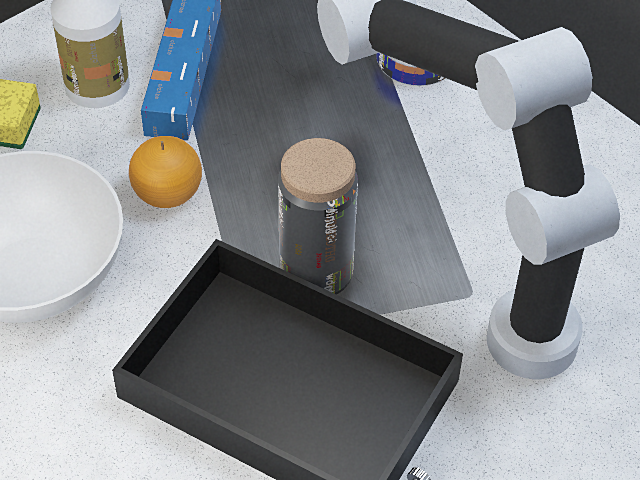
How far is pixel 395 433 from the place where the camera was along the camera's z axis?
1173 millimetres

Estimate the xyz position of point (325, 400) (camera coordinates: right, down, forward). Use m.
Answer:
(0.005, 0.138, 1.192)

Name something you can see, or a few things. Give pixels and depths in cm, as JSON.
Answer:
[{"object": "box", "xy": [180, 68], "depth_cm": 139.0}]

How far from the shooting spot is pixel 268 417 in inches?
46.48

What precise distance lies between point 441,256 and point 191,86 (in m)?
0.304

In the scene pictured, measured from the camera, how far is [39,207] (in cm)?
130.4

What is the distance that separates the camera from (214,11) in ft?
4.771

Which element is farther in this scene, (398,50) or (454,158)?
(454,158)

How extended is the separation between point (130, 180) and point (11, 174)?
0.361 feet

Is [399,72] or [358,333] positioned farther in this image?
[399,72]

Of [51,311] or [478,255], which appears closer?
[51,311]

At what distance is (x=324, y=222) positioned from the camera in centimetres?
116.9

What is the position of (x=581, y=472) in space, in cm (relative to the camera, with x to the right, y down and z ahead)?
(21.8, 19.3, 115.5)

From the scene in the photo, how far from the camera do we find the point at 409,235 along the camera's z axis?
4.297 ft

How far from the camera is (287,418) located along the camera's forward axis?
1.180 meters

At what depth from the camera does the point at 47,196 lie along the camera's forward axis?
1.302 m

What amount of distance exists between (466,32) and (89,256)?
0.417m

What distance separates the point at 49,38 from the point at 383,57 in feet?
1.166
